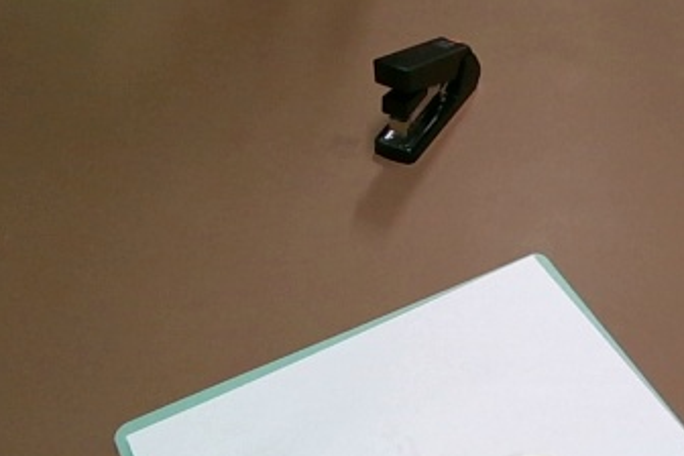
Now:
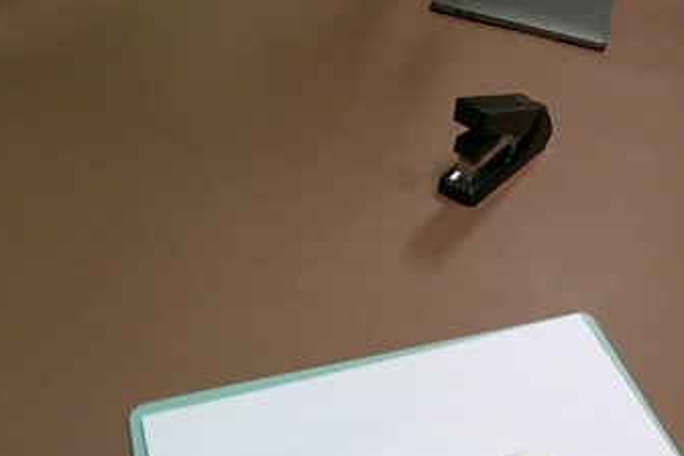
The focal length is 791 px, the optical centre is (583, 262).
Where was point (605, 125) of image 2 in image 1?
[535, 50]
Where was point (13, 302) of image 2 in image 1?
out of view
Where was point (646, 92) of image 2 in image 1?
[572, 6]
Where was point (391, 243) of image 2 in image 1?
[337, 216]
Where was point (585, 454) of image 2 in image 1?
[555, 394]
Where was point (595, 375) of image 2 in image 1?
[555, 315]
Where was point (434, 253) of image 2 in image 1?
[381, 219]
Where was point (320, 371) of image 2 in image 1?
[289, 359]
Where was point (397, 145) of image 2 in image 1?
[328, 111]
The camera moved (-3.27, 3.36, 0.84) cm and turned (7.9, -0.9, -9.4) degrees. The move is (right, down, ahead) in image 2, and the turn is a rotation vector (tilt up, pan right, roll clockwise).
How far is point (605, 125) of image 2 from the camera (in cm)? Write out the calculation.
Match in image 1: (535, 50)
Lens distortion: small
With the camera's turn undone = (535, 50) rotated by (-7.9, 0.9, 9.4) degrees = (574, 159)
Disparity in y = 159 - 125 = 34 px
Pixels from centre = 159 - 262 = -103 px
Depth = (focal length * move down - pixels from centre * move ahead) / disparity = (791 * 3.36 - (-103) * 0.84) / 34 = (2657.76 - (-86.52)) / 34 = 2744.28 / 34 = 80.7 cm
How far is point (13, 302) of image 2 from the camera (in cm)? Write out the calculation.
Match in image 1: out of view, so can't triangulate
Estimated depth ≈ 49.4 cm
